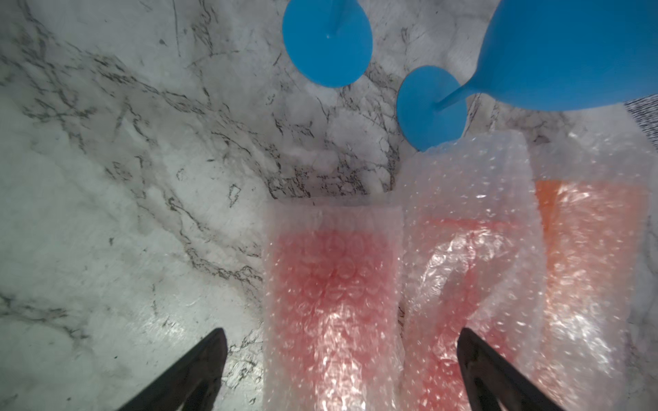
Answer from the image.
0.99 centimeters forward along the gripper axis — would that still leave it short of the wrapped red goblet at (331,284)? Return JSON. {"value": true}
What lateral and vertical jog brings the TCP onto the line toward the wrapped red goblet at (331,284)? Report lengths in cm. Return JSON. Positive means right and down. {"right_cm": -0.2, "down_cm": -0.8}
